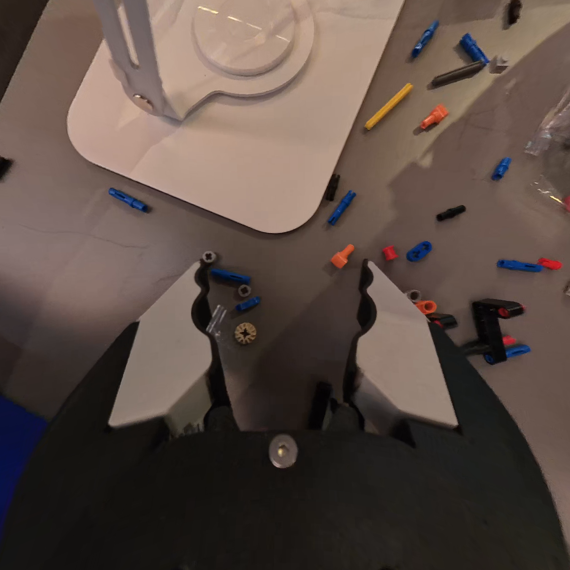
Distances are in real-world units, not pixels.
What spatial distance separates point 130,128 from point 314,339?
6.93 inches

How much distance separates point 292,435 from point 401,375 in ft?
0.12

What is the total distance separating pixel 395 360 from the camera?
0.07 meters

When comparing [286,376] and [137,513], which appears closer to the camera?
[137,513]

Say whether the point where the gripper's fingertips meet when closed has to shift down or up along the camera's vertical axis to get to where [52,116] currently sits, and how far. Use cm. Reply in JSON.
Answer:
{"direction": "up", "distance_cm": 9.4}

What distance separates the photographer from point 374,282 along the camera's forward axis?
109 mm

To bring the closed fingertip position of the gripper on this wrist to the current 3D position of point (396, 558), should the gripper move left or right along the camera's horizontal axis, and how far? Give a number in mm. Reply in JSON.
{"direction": "right", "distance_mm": 17}

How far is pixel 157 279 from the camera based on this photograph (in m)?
0.15

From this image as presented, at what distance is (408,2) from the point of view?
0.16 metres

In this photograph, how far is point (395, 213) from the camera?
15.3cm

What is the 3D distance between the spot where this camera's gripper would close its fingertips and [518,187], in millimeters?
158

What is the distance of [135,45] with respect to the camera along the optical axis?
99mm

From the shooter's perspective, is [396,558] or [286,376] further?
[286,376]

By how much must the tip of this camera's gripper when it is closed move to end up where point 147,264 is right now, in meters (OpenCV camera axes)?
(-0.087, 0.003, -0.002)

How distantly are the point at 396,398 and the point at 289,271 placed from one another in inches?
3.91

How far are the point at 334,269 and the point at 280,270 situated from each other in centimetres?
3.4

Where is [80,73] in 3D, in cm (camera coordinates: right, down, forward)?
(-13.4, -13.8, 15.6)

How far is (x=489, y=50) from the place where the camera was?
0.16m

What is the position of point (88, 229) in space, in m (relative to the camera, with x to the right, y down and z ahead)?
(-0.124, -0.035, 0.151)

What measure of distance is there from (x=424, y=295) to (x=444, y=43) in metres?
0.17

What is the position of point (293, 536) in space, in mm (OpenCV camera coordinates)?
(1, 41, 39)

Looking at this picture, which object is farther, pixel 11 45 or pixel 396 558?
pixel 11 45

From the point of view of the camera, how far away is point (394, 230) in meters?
0.15

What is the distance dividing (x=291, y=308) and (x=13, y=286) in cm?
17.2

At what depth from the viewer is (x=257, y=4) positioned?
0.15 meters
